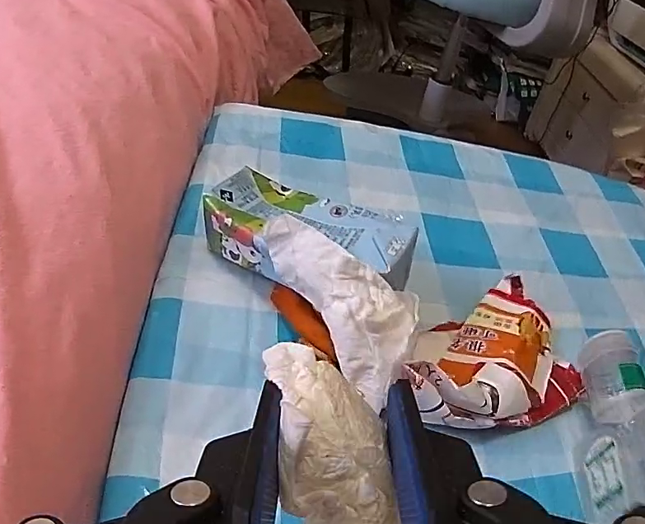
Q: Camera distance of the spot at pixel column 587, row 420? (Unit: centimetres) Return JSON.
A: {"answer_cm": 27.9}
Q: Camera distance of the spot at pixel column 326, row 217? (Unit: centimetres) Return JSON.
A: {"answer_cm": 30.0}
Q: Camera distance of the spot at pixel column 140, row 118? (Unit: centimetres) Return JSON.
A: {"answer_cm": 34.7}
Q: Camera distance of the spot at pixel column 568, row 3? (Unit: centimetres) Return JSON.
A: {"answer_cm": 59.3}
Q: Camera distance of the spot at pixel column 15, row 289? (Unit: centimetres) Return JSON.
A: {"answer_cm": 21.4}
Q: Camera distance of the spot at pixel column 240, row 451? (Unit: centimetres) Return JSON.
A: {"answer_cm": 8.8}
